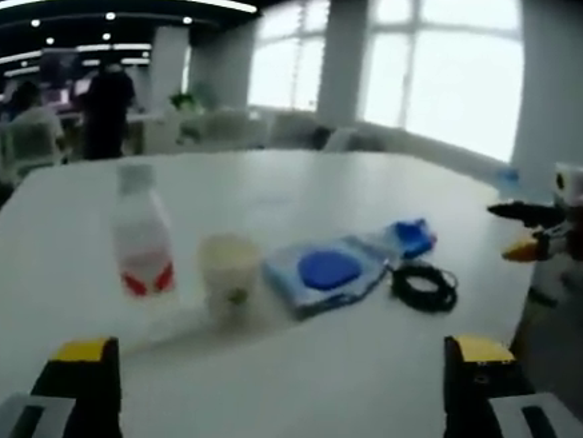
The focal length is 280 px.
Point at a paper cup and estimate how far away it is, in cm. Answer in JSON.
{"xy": [231, 258], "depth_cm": 27.9}
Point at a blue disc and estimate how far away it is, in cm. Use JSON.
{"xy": [323, 269], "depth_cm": 39.9}
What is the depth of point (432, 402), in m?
0.204
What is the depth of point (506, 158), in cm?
173.8
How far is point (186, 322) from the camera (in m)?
0.284
